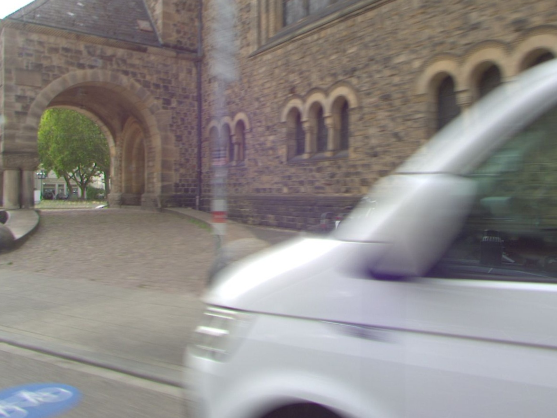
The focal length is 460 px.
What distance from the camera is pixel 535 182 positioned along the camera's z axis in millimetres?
1340

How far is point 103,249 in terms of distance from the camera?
10.5 meters

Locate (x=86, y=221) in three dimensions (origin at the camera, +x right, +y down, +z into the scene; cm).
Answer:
(-609, 37, 1489)

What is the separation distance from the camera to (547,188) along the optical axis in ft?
4.36

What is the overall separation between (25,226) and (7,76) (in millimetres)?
5951

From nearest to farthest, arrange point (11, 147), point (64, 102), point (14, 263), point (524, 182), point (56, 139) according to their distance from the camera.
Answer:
point (524, 182) → point (14, 263) → point (11, 147) → point (64, 102) → point (56, 139)

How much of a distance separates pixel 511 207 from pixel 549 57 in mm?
415

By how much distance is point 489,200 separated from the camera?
4.45ft

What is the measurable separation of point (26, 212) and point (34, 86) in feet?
13.9

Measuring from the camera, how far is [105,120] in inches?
908

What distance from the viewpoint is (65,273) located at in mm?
8394

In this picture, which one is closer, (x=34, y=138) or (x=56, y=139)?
(x=34, y=138)

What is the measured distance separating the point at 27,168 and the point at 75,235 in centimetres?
518

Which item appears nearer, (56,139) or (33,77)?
(33,77)

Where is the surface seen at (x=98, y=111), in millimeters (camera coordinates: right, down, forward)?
(-8814, -4608, 22744)

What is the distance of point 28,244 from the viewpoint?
1114cm

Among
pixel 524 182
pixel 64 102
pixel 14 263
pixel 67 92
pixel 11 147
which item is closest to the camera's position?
pixel 524 182

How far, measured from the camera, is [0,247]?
10.3m

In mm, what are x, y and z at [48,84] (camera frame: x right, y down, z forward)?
(-8001, -4184, 16146)

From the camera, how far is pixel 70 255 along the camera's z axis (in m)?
9.92

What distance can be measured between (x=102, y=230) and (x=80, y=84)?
6.59 m

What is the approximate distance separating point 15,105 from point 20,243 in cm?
677
